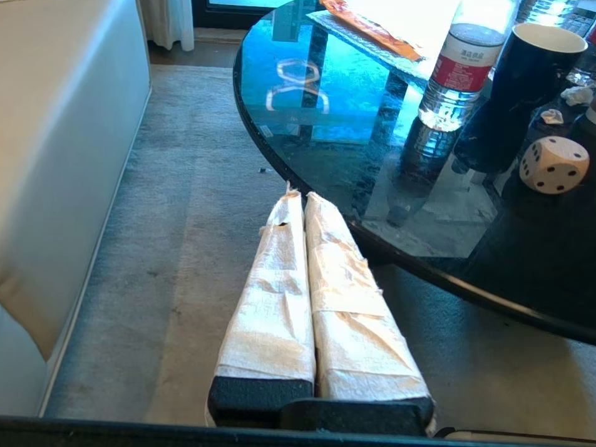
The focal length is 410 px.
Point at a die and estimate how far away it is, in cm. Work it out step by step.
Position in the image: (554, 164)
Opposite edges: (540, 192), (567, 139)
Apparent span = sqrt((567 - 540)^2 + (192 - 139)^2) = 59 px
Real span ≈ 6.5 cm
Distance from the camera = focal length * real span / apparent span = 410 * 6.5 / 59 = 45.2 cm
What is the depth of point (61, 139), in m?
0.552
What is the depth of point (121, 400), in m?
0.703
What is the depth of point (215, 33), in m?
1.673
